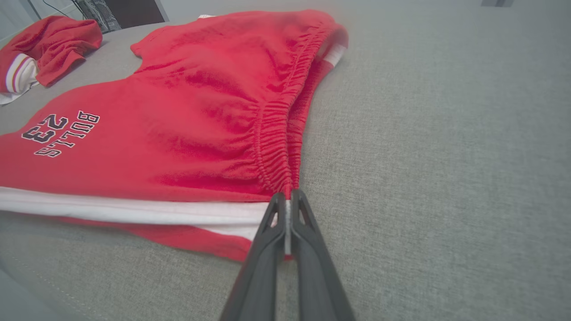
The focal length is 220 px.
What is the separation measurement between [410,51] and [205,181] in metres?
0.22

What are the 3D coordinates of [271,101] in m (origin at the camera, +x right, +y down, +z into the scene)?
(-0.009, -0.041, 0.158)

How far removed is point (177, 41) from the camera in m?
0.25

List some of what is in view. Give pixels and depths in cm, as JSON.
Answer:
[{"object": "garment", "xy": [178, 121], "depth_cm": 17.1}]

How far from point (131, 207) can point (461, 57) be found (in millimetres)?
291

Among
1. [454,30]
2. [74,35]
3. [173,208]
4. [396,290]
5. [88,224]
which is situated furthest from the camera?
[74,35]

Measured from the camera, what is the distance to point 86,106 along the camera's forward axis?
0.686 feet

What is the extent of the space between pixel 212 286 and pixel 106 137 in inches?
6.00

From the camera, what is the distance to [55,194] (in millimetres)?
151

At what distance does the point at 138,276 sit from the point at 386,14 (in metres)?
0.36

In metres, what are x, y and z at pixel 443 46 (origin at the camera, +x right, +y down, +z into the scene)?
(0.156, -0.111, 0.211)

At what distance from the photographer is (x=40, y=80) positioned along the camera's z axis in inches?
12.08

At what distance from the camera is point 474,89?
6.59 inches

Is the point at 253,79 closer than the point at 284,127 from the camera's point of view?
No

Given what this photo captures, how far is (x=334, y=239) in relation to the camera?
119mm

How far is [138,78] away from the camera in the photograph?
0.23m

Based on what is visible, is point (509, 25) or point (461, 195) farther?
point (509, 25)

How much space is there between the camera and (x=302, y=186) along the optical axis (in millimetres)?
139
